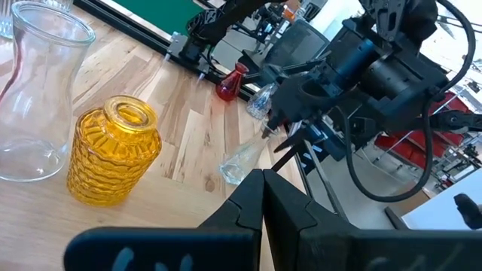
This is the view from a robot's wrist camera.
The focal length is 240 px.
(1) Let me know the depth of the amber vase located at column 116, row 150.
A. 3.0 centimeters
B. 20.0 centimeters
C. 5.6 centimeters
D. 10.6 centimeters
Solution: B.
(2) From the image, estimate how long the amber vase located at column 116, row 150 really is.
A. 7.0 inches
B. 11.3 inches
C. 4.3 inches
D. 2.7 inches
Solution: C.
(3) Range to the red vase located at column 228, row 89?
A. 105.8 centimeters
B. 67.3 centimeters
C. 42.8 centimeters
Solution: B.
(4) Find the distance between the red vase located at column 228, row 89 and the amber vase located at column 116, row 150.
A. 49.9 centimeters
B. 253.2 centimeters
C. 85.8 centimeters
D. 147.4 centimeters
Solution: A.
